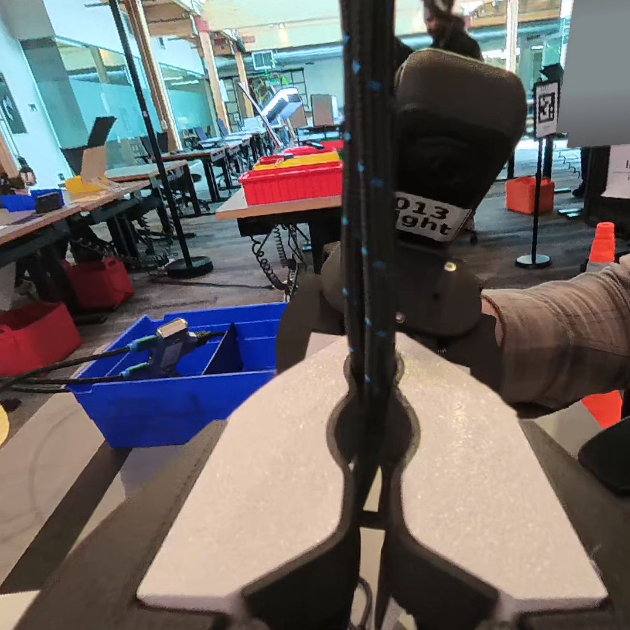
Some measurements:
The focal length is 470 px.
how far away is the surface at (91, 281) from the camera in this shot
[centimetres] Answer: 353.5 centimetres
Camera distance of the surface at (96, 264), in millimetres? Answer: 3644 millimetres
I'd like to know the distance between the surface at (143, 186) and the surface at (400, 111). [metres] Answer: 4.329 metres
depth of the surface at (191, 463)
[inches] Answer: 3.3 inches
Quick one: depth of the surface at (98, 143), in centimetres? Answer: 369.6 centimetres
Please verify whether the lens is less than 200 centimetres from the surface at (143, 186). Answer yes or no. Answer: No
